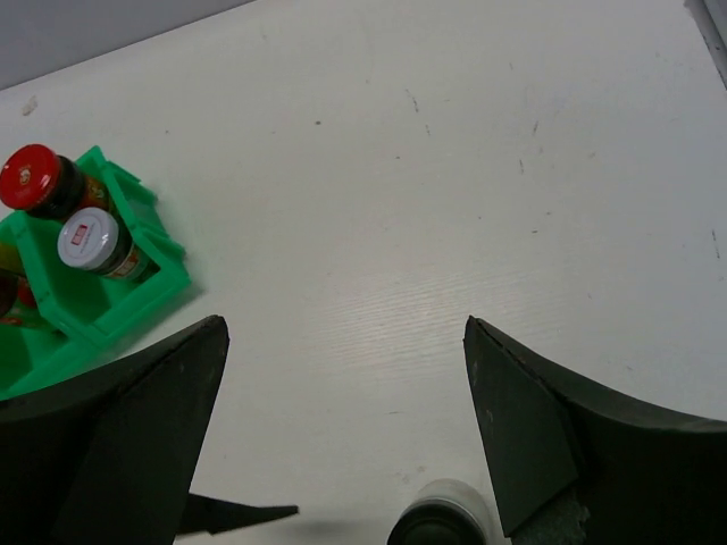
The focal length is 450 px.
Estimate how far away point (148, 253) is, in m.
0.436
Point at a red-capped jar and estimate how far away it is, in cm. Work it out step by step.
Position in the image: (43, 184)
Edges: (40, 217), (72, 162)
Size in pixels = sqrt((72 - 40)^2 + (217 - 162)^2) = 64 px
Physical size ≈ 6.0 cm
Distance = focal length * physical size / size in pixels = 450 * 6.0 / 64 = 42.2 cm
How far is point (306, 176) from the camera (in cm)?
49.1
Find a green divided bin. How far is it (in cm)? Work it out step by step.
Position in the image: (92, 309)
Edges: (10, 214), (115, 343)
Size in pixels = sqrt((115 - 10)^2 + (343 - 214)^2) = 166 px
Physical size ≈ 18.7 cm
Distance = focal length * physical size / size in pixels = 450 * 18.7 / 166 = 50.7 cm
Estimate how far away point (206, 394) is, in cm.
13.2
